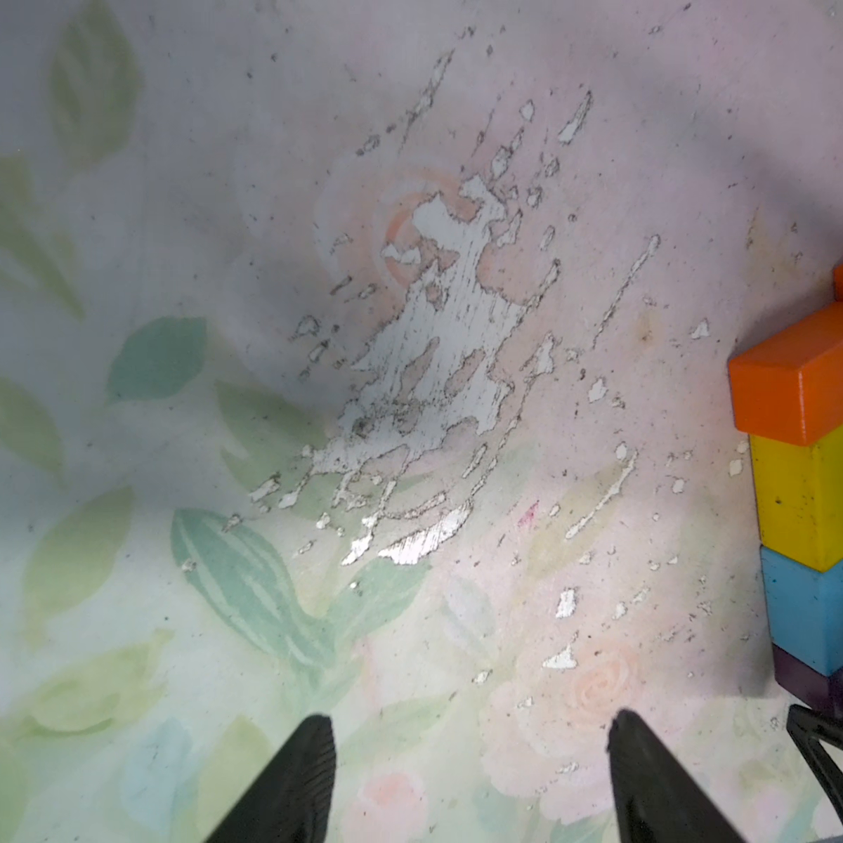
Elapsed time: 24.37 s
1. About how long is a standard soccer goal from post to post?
About 7.32 metres
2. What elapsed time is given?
The elapsed time given is 24.37 s.
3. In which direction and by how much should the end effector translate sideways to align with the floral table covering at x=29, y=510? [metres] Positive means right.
-0.105
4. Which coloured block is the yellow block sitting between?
The yellow block is between the orange block and the light blue block.
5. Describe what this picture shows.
A worn, scratched surface with a faded leaf and flower pattern is seen from above, with a row of coloured blocks at the right and dark gripper tips at the bottom.
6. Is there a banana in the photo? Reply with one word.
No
